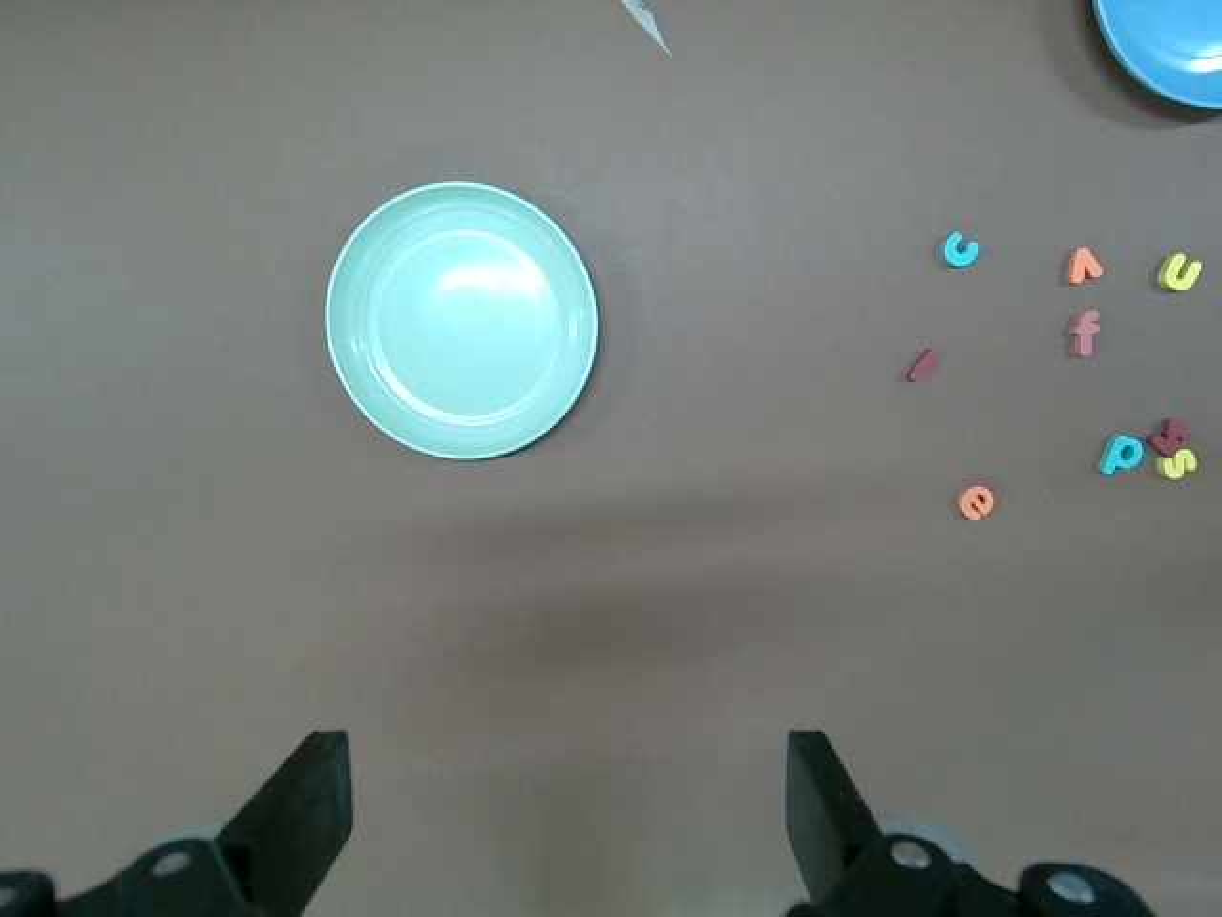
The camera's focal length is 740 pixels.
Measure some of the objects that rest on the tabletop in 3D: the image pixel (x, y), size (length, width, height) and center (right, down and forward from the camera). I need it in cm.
1. blue plate: [463, 321]; [19.5, 19.1, 1.9]; [-10.9, -9.9, 55.1] cm

